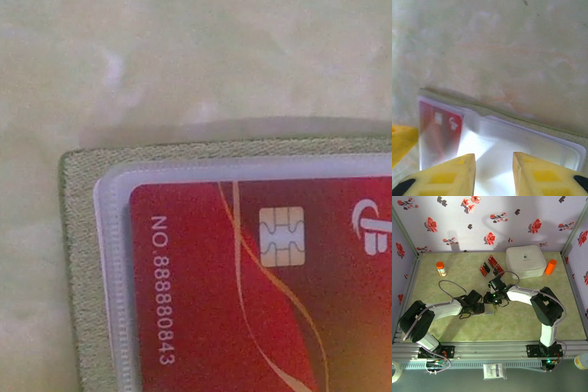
Could you tell me the side and height adjustment to line the gripper up with the open holder near (84, 316)?
=> 0.037 m to the left / 0.016 m up
At what distance from the camera does the open holder near (84, 316) appear?
=> 0.091 m
